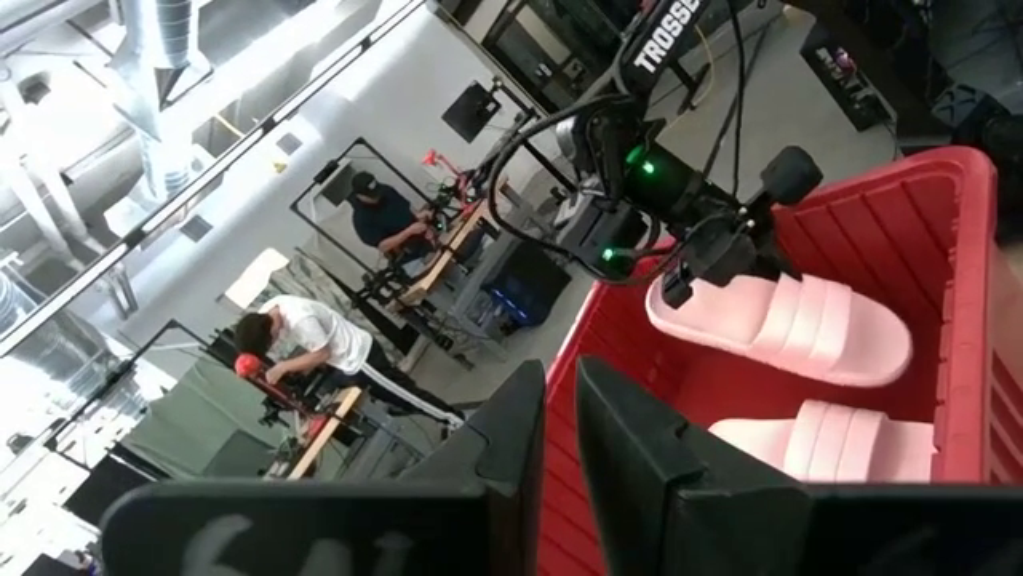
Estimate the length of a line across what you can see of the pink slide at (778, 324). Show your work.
True size ≈ 8.7 cm
Opposite edges: (769, 364), (791, 277)
Size in pixels = √((791 - 769)² + (364 - 277)²) = 90 px
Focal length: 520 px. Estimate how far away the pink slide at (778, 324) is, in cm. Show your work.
Depth = focal length · true size / size in pixels = 520 · 8.7 / 90 = 50.3 cm
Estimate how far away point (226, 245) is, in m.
4.13
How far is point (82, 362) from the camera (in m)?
3.69
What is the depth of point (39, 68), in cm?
265.6
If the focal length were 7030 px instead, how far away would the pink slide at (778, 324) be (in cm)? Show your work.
Depth = focal length · true size / size in pixels = 7030 · 8.7 / 90 = 679.6 cm
